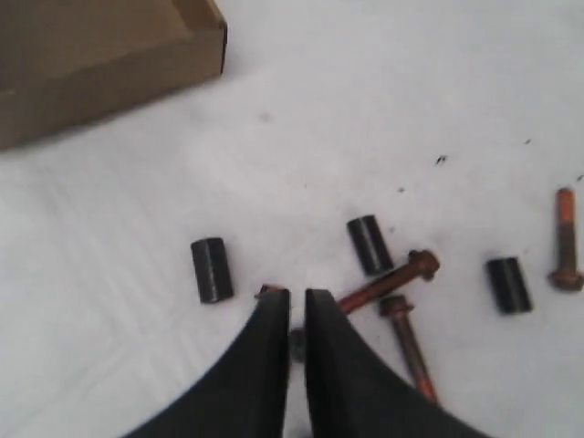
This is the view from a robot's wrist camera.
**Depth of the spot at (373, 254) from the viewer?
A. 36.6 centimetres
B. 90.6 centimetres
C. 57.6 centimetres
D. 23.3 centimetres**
D. 23.3 centimetres

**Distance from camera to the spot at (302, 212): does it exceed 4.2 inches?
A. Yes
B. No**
A. Yes

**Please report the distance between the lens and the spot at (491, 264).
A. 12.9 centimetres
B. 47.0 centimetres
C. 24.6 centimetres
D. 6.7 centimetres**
C. 24.6 centimetres

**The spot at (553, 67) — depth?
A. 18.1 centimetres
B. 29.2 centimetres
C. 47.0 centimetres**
B. 29.2 centimetres

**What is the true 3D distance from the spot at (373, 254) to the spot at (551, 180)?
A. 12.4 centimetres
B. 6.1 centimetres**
A. 12.4 centimetres

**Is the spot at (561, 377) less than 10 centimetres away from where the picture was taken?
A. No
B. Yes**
A. No

